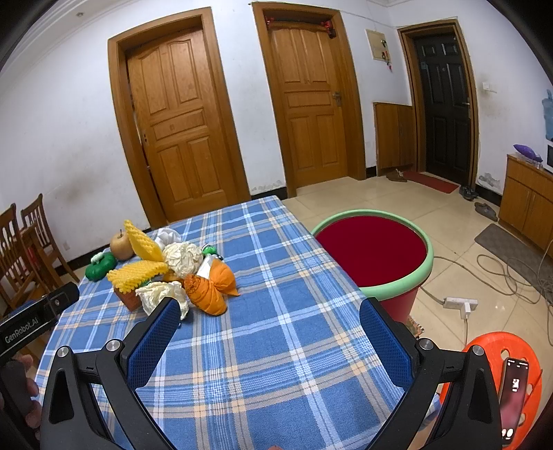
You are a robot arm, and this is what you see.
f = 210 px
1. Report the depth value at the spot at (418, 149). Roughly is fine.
About 2.13 meters
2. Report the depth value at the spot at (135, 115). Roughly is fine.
About 1.48 meters
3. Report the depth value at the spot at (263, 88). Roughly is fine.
About 1.50 meters
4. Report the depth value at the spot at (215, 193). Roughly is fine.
About 2.03 meters
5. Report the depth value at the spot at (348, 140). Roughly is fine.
About 2.12 meters
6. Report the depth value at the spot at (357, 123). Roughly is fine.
About 1.89 meters
